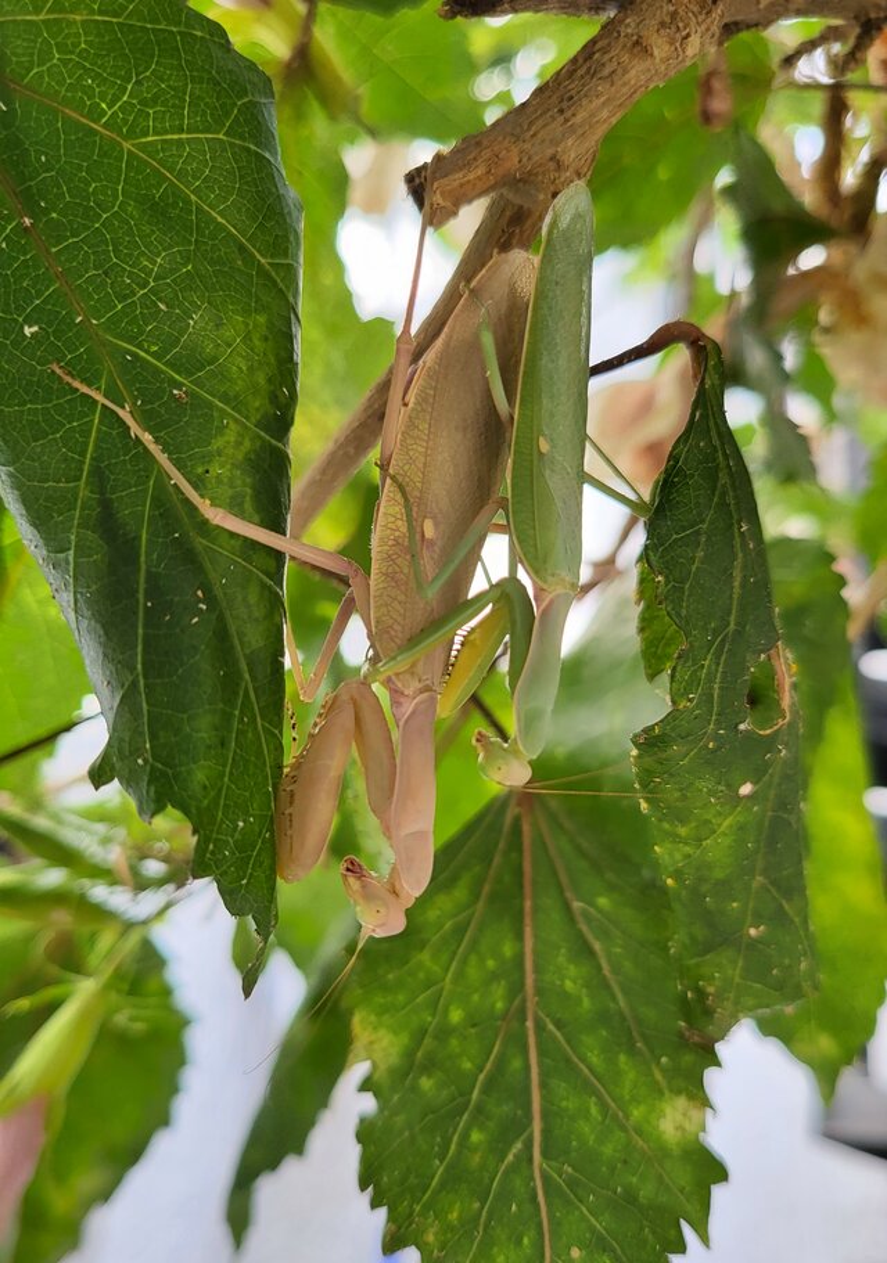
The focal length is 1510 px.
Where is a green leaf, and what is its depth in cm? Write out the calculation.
Location: (724, 736)
Endpoints: (707, 342), (746, 1013)
Size in the image = √((746 - 707)² + (1013 - 342)²) = 672 px
Physical size ≈ 7.0 cm
Distance = focal length × physical size / size in the image = 1510 × 7.0 / 672 = 15.7 cm
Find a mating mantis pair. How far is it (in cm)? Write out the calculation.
Location: (437, 556)
Endpoints: (365, 932), (575, 184)
Size in the image = √((575 - 365)² + (932 - 184)²) = 777 px
Physical size ≈ 8.2 cm
Distance = focal length × physical size / size in the image = 1510 × 8.2 / 777 = 15.9 cm
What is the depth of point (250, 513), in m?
0.139
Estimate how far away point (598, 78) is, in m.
0.141
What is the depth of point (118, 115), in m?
0.137
